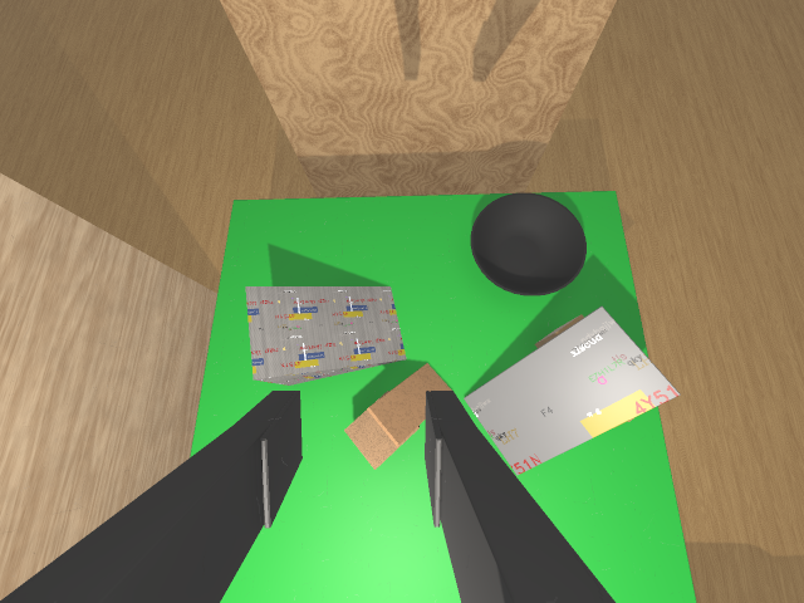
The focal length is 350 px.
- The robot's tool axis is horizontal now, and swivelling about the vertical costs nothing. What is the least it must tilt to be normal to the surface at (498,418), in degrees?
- 57°.
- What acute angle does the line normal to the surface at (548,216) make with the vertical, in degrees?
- 56°.
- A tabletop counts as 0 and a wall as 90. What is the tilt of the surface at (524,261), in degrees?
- 0°.
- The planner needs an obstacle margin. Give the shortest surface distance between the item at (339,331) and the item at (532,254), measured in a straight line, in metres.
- 0.124 m.
